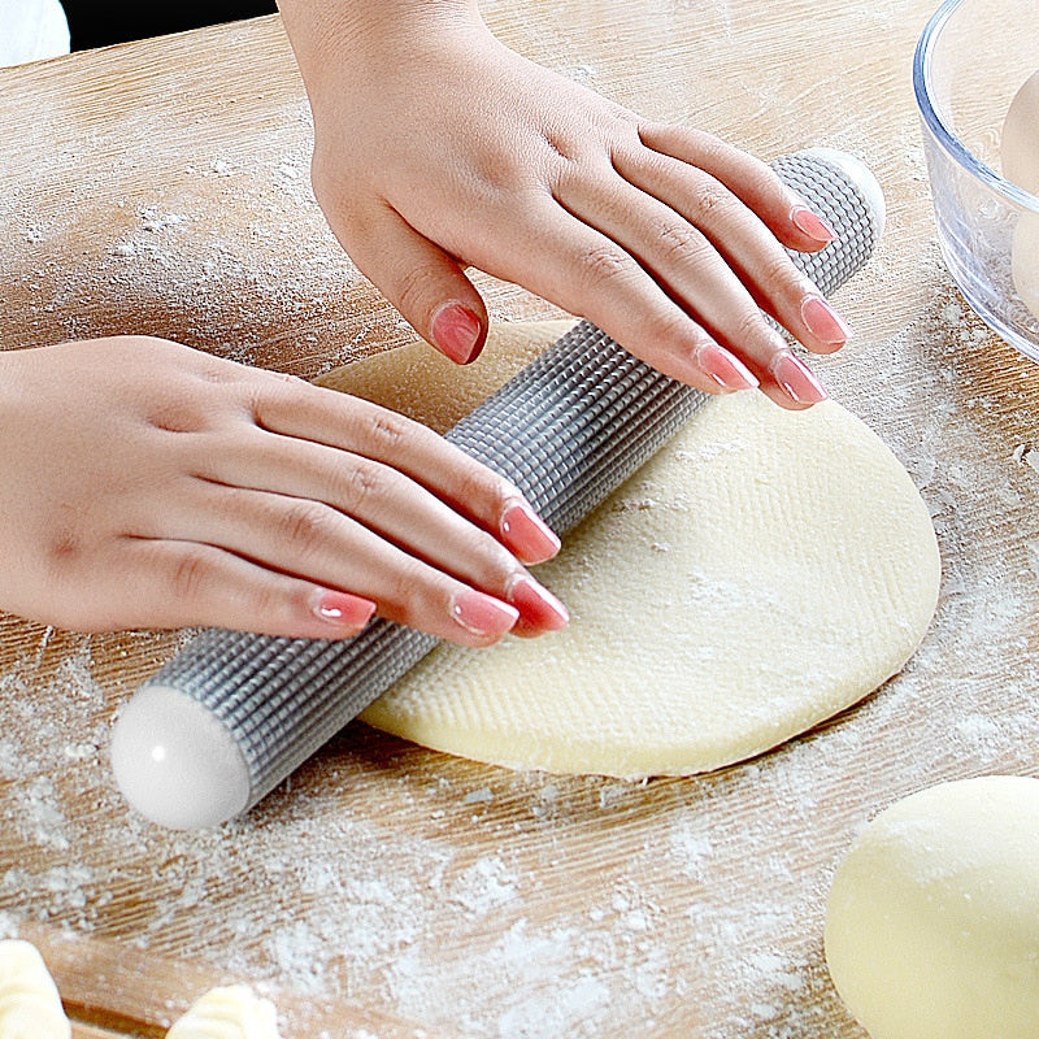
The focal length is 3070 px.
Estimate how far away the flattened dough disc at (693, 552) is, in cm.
71.2
